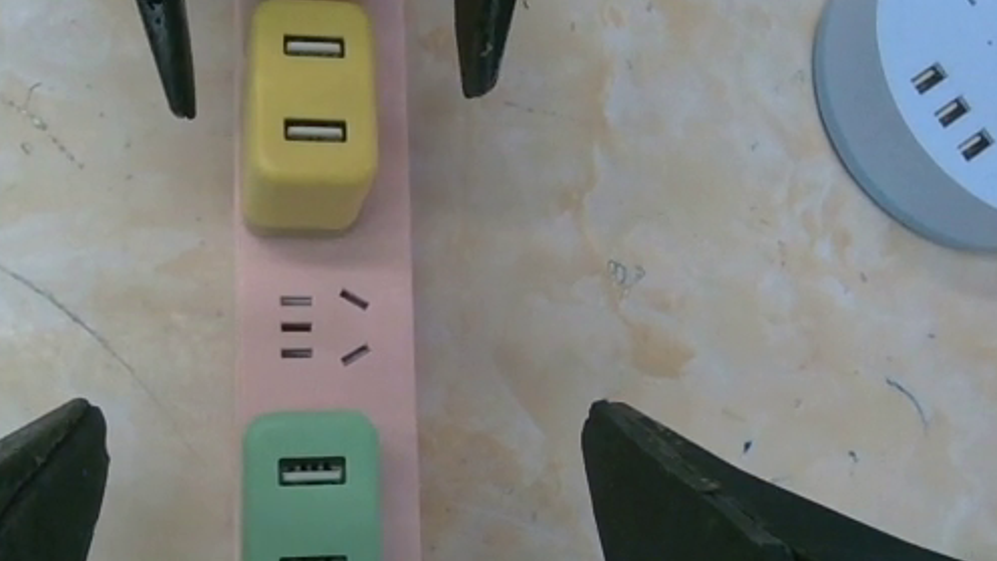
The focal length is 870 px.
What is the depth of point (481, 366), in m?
0.247
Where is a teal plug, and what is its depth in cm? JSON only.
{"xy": [310, 451], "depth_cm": 16.1}
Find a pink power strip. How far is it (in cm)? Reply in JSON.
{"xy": [344, 274], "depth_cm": 21.6}
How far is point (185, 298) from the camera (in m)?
0.236
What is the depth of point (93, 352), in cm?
22.9
